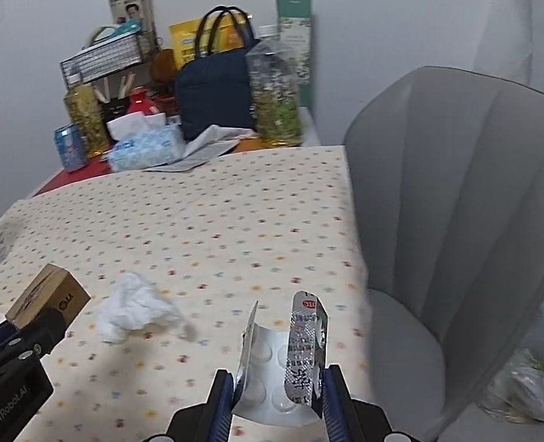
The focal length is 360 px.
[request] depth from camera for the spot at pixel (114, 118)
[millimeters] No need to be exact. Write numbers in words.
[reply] eight hundred ninety millimetres
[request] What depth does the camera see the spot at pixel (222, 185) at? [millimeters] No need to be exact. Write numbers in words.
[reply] five hundred thirty-one millimetres
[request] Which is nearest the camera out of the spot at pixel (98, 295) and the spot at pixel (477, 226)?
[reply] the spot at pixel (98, 295)
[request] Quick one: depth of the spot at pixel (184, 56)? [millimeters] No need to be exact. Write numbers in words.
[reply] eight hundred twenty-two millimetres
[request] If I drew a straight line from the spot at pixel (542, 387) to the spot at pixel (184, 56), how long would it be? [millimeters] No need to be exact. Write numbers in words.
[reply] one thousand two hundred fifty-two millimetres
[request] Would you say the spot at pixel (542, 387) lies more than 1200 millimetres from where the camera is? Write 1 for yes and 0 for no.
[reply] 0
